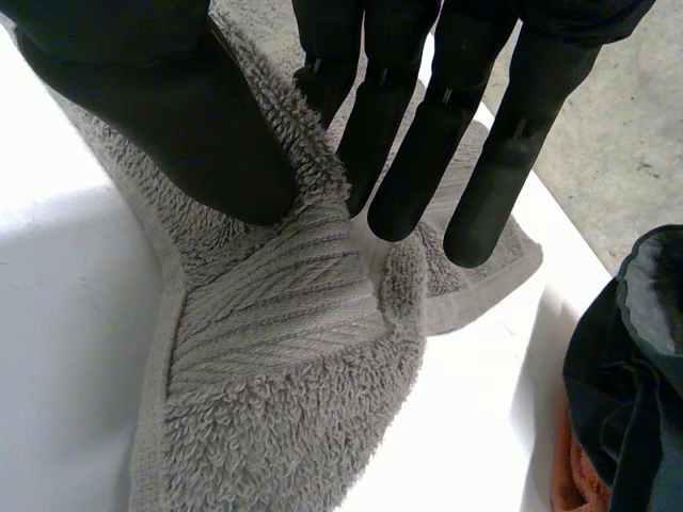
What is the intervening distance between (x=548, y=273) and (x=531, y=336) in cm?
11.4

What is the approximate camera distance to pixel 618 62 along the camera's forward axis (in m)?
0.510

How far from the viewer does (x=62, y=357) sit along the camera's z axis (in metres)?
0.103

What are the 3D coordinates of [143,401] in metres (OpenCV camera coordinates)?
(-0.049, 0.038, 0.106)

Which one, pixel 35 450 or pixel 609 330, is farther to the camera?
pixel 609 330

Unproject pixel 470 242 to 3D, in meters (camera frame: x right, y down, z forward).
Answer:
(0.038, -0.003, 0.120)

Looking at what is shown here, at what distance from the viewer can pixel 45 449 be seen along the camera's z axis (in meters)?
0.093

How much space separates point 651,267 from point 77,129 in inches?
12.08

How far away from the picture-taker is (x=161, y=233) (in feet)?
0.425

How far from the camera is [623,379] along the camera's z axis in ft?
0.746

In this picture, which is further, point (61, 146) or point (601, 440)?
point (601, 440)

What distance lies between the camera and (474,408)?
207 millimetres

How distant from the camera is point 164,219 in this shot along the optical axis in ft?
0.427

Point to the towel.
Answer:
[278,353]

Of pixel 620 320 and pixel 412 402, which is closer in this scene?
pixel 412 402

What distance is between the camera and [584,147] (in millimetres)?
555

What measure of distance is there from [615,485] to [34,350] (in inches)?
8.07

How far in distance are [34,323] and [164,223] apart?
0.143 ft
